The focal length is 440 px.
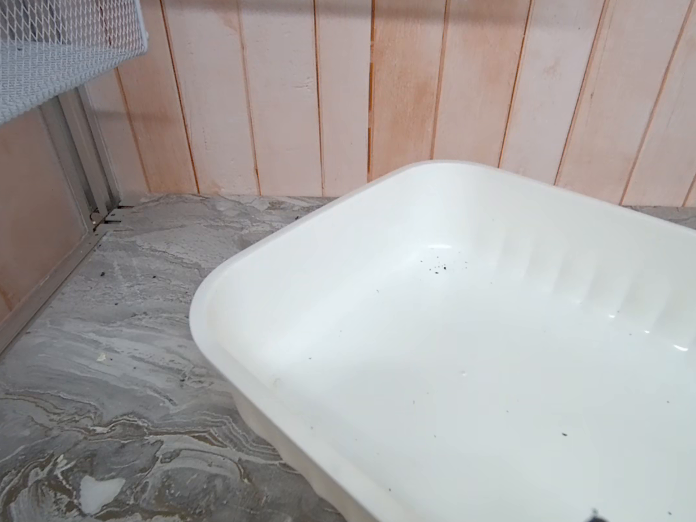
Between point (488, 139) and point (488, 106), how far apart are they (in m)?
0.030

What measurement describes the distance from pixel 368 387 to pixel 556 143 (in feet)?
1.054

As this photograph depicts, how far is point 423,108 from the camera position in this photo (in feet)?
1.369

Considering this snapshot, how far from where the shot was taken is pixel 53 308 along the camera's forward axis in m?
0.309

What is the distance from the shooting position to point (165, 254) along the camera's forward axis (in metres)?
0.361

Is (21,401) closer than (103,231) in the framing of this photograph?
Yes

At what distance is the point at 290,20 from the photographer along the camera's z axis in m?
0.386

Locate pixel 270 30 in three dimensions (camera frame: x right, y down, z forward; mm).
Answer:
(-66, -182, 391)

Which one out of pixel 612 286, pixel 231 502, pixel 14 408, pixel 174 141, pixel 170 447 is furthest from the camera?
pixel 174 141

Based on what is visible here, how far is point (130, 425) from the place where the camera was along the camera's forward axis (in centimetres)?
23.1

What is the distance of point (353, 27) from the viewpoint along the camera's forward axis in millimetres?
388

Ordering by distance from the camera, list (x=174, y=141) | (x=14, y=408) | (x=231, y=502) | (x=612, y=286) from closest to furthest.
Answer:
(x=231, y=502), (x=14, y=408), (x=612, y=286), (x=174, y=141)

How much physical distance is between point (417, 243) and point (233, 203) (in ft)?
0.627

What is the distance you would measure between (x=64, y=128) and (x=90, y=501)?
347 millimetres

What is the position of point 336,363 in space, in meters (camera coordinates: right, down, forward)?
(-0.007, 0.057, 0.253)

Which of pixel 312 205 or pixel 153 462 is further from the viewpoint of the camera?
pixel 312 205

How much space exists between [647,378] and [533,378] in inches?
2.76

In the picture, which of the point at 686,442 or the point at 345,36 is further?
the point at 345,36

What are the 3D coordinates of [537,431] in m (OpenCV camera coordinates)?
(0.099, 0.083, 0.219)

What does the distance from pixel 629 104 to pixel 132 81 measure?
1.505 ft

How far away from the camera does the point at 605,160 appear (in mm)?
438

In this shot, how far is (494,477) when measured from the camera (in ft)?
0.649

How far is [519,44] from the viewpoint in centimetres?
39.1
